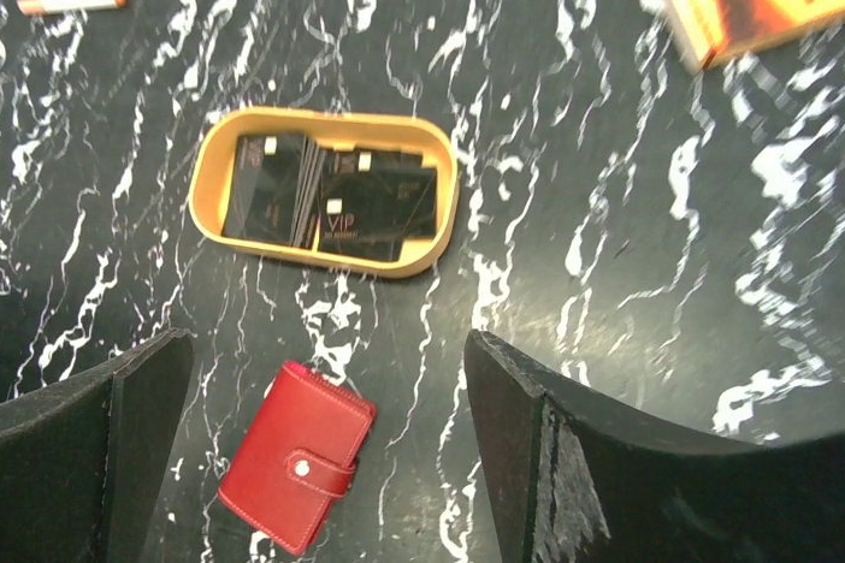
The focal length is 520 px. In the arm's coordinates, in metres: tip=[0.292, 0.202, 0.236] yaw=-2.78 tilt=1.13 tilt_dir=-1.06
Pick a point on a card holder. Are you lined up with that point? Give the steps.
Card holder: pixel (289, 475)
Where the gripper would land if lowered vertically: (434, 377)
Error right in the picture ≈ -0.094 m
Error up in the picture ≈ -0.063 m
Picture right, in the arm's axes = (cos(yaw), sin(yaw)) = (cos(-2.78), sin(-2.78)) = (-0.935, -0.354)
Picture up, in the arm's axes = (-sin(yaw), cos(yaw)) = (0.354, -0.935)
Move = error right × picture right + error up × picture up = -0.094 × (-0.935, -0.354) + (-0.063) × (0.354, -0.935) = (0.066, 0.092) m
Target = tip + move = (0.292, 0.202) + (0.066, 0.092) = (0.358, 0.294) m
Distance to move = √(0.066² + 0.092²) = 0.113 m
Lined up (within 0.02 m)? 0.113 ≥ 0.02, so no
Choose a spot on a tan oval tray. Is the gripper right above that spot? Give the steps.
Tan oval tray: pixel (342, 130)
Where the gripper would land if lowered vertically: (434, 377)
Error right in the picture ≈ -0.056 m
Error up in the picture ≈ 0.177 m
Picture right, in the arm's axes = (cos(yaw), sin(yaw)) = (cos(-2.78), sin(-2.78)) = (-0.935, -0.354)
Picture up, in the arm's axes = (-sin(yaw), cos(yaw)) = (0.354, -0.935)
Move = error right × picture right + error up × picture up = -0.056 × (-0.935, -0.354) + 0.177 × (0.354, -0.935) = (0.115, -0.146) m
Target = tip + move = (0.292, 0.202) + (0.115, -0.146) = (0.407, 0.056) m
Distance to move = √(0.115² + (-0.146)²) = 0.186 m
Lined up (within 0.02 m)? 0.186 ≥ 0.02, so no
